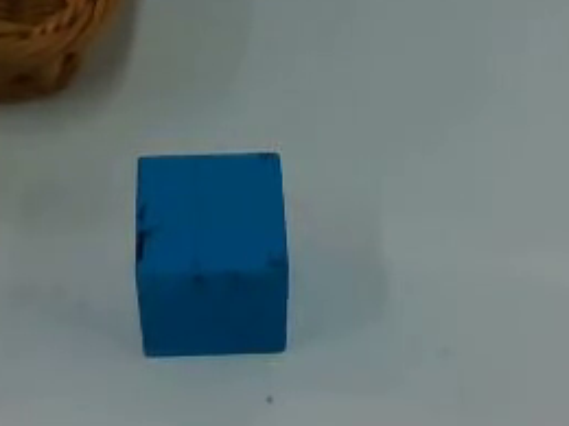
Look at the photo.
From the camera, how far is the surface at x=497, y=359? 463 millimetres
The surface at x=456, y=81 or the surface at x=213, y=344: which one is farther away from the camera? the surface at x=456, y=81
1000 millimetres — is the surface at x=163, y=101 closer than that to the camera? yes
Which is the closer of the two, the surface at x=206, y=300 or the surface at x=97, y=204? the surface at x=206, y=300
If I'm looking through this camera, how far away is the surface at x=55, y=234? 492 millimetres
